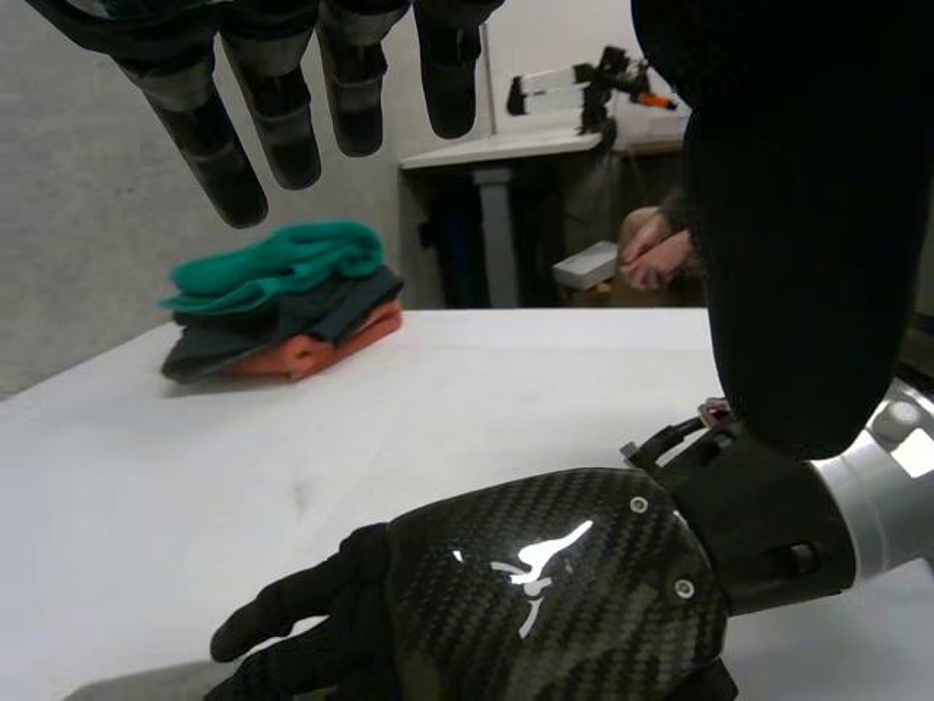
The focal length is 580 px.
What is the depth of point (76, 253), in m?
0.786
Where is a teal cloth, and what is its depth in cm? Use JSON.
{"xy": [228, 284], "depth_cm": 60.4}
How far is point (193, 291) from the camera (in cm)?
63.9
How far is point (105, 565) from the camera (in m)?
0.378
